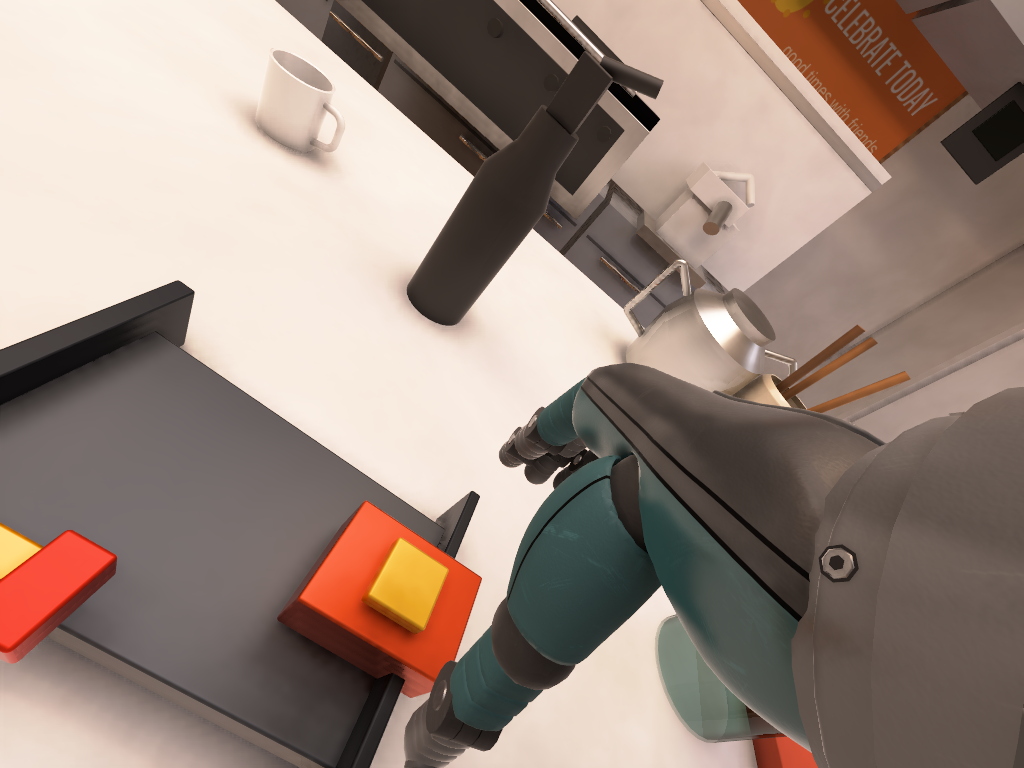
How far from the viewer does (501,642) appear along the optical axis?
0.098 metres

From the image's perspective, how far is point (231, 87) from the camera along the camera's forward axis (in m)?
0.614

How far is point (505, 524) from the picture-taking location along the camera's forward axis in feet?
1.459

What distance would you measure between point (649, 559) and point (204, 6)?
42.14 inches

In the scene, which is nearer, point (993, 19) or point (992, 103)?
point (993, 19)

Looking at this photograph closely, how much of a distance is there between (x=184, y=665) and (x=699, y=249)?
2.096m

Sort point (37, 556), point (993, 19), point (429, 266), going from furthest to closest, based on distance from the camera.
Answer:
1. point (993, 19)
2. point (429, 266)
3. point (37, 556)

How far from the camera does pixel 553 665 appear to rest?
9.4 centimetres

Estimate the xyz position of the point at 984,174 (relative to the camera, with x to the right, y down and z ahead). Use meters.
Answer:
(1.943, -0.862, 1.711)

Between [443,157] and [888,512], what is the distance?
107.4cm

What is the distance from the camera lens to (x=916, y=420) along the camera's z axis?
7.348ft

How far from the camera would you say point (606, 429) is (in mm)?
106

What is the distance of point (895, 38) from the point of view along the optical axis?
2071 millimetres

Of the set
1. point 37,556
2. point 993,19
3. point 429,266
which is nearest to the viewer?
point 37,556

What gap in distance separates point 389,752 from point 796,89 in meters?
2.419

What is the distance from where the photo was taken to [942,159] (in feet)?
7.735

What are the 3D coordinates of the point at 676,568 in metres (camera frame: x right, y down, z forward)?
(0.026, 0.030, 0.067)

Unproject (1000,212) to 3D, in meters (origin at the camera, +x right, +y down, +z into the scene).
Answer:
(2.841, -0.998, 2.420)

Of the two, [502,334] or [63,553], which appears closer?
[63,553]

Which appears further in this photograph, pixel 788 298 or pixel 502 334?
pixel 788 298

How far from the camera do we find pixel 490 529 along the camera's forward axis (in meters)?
0.429

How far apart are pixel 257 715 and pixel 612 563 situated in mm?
250

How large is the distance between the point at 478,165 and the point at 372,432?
1888 millimetres
